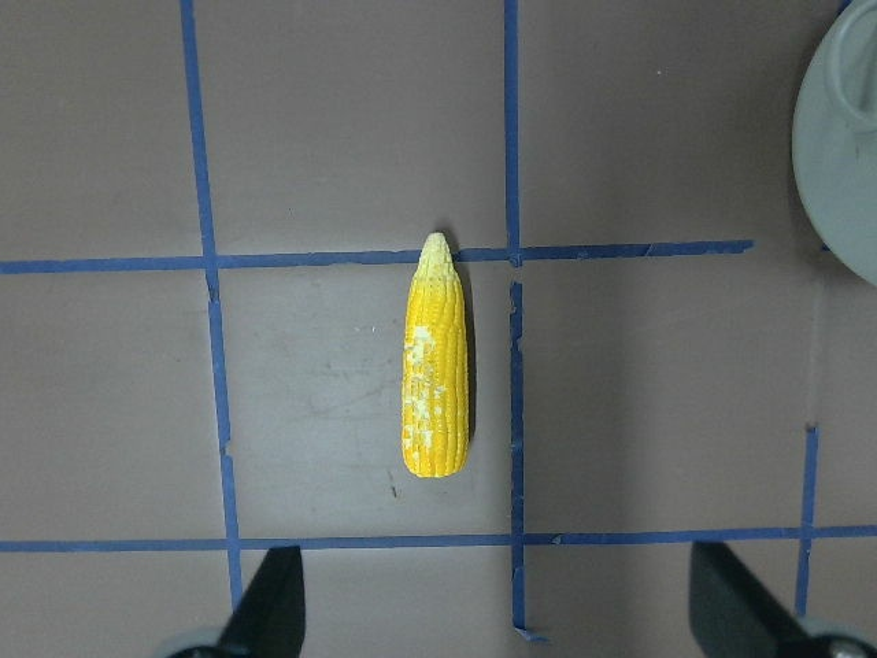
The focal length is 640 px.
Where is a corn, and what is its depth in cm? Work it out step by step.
Location: (433, 362)
Edge pixels: (435, 233), (435, 476)
Apparent size = 476 - 233 = 243 px
Actual size ≈ 18.1 cm
Depth = focal length · actual size / apparent size = 640 · 18.1 / 243 = 47.7 cm
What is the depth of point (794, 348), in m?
0.509
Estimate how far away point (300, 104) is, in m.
0.474
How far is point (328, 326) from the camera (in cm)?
51.1
